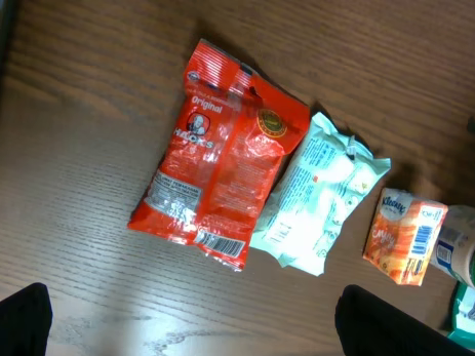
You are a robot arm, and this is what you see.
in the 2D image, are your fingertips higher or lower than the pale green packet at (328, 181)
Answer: lower
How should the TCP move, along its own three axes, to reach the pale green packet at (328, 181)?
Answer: right: 11.8 centimeters, then down: 5.0 centimeters, then forward: 18.7 centimeters
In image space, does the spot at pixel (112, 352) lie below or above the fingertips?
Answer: below
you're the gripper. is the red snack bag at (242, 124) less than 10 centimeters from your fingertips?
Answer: no
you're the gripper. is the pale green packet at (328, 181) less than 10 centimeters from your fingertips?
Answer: no
